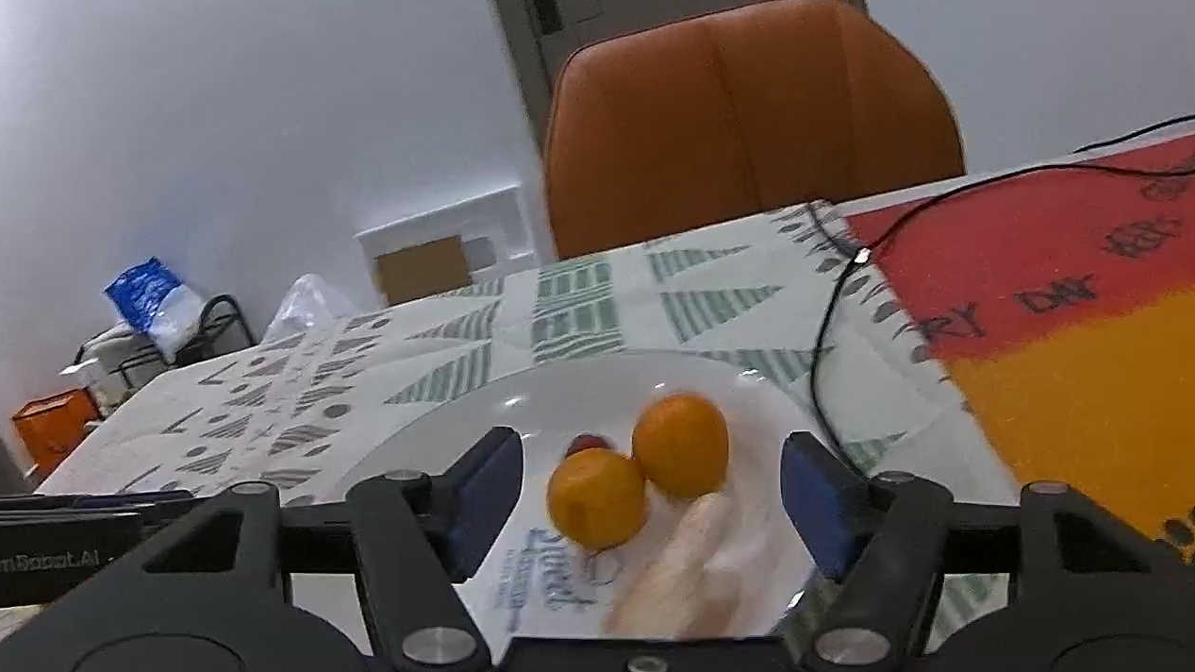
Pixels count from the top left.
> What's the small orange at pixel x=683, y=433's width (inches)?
1.4 inches
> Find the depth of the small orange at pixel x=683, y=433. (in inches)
10.1 inches
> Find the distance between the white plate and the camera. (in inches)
9.8 inches
